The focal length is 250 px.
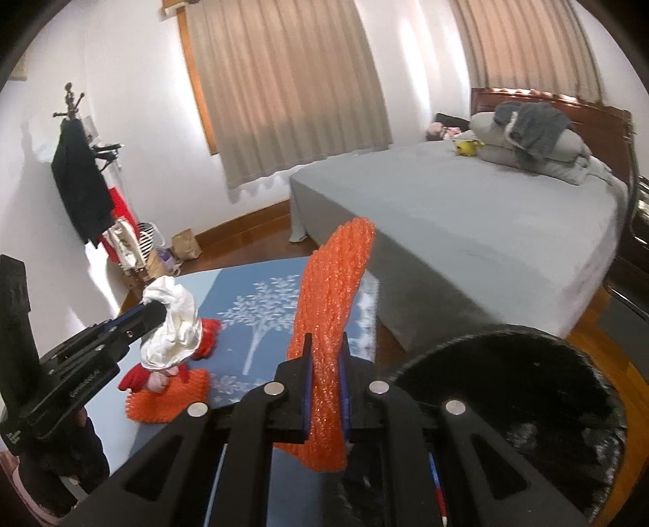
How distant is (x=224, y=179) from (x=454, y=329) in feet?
6.959

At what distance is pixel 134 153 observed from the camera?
1482mm

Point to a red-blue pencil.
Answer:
(436, 483)

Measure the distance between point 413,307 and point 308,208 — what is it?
1.039 metres

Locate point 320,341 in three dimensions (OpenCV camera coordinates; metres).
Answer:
(-0.003, 0.031, 0.116)

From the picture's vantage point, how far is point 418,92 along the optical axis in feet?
6.880

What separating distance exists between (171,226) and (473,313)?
7.762ft

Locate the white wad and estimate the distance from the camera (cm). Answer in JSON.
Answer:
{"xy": [175, 324], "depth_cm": 16.2}

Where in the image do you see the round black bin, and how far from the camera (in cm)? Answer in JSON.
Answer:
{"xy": [507, 385], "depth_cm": 24.3}

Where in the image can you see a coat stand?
(70, 106)

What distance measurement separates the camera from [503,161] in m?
1.053

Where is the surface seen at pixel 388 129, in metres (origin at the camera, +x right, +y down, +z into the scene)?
(0.632, -1.467, 2.130)

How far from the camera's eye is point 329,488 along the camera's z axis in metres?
0.158

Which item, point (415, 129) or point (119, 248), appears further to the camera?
point (415, 129)

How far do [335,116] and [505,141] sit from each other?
1.505 metres

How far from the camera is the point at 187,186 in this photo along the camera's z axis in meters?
1.857

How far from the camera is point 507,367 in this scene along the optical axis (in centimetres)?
24.1

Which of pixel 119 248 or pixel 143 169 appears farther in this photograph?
pixel 143 169

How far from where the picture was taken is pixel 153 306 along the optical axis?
15.6 centimetres

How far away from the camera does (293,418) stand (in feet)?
0.224

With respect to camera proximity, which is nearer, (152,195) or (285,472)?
(285,472)
